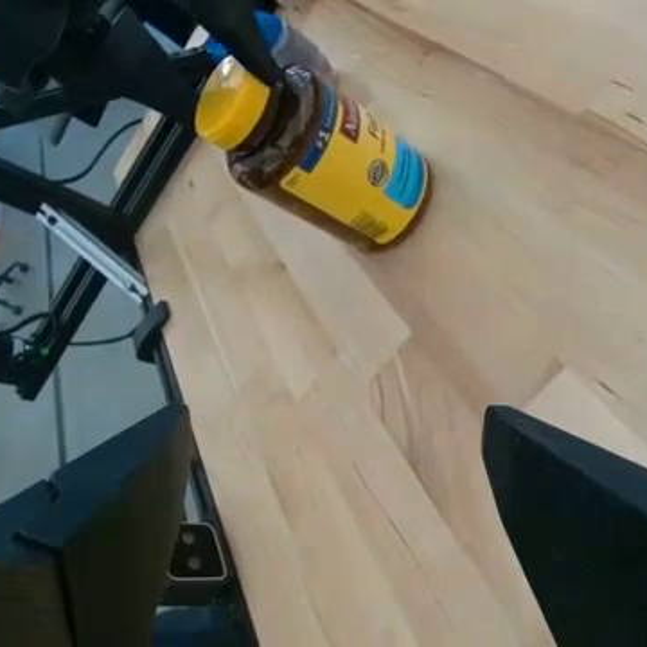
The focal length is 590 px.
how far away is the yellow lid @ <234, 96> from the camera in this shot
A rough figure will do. 29 centimetres.
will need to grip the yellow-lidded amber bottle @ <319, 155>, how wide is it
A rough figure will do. 6 centimetres.
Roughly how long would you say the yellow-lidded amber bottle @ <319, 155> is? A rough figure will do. 14 centimetres.
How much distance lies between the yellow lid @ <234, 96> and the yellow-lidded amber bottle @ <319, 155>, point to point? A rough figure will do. 5 centimetres.
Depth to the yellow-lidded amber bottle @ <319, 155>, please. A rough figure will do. 30 centimetres.
